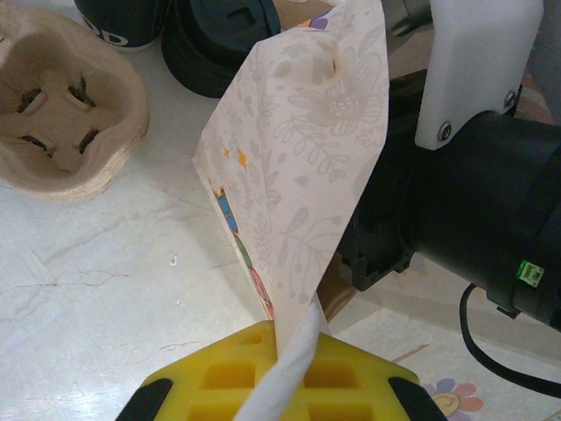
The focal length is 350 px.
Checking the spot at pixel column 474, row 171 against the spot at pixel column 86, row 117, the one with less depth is the spot at pixel column 474, row 171.
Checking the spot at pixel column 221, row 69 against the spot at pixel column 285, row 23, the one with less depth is the spot at pixel column 221, row 69.
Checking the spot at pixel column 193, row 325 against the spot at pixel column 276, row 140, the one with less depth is the spot at pixel column 276, row 140.
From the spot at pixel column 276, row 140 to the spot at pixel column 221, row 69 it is 204 millimetres.
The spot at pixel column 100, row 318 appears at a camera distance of 269 millimetres.
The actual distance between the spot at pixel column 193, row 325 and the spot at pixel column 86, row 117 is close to 186 millimetres.
